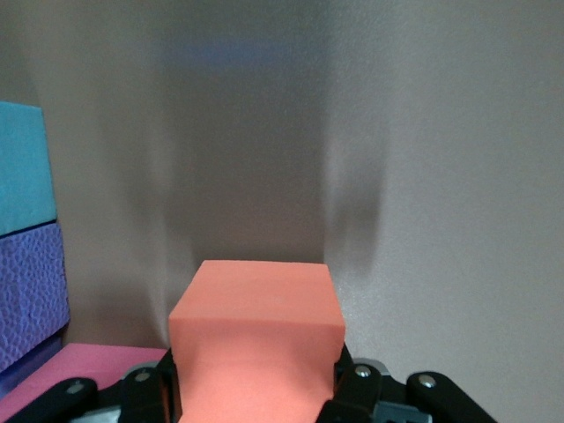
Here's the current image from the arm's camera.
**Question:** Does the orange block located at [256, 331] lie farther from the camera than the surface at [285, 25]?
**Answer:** Nope.

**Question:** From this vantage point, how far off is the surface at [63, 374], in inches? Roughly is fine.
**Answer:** 7 inches.

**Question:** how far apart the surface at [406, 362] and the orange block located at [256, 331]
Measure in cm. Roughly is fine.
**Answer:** 12 centimeters.

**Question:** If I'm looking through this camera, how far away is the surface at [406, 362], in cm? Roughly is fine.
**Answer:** 19 centimeters.

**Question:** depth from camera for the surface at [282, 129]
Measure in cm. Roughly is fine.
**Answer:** 17 centimeters.

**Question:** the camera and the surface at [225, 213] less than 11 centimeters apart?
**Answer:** Nope.

